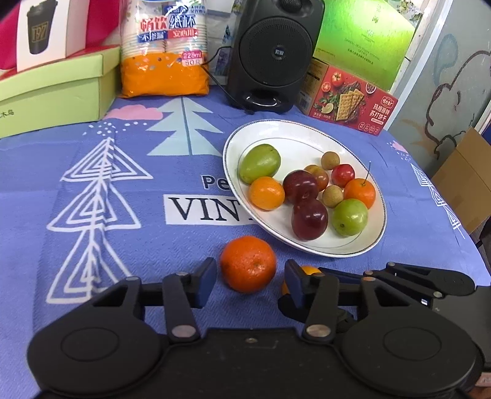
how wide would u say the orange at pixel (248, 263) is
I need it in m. 0.038 m or so.
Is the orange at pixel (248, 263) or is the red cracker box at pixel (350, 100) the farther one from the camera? Probably the red cracker box.
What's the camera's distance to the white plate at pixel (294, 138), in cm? The depth is 29.9 cm.
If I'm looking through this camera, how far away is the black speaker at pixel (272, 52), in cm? Estimated at 27.3 cm.
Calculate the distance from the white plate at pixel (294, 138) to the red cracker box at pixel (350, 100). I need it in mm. They're about 186 mm apart.
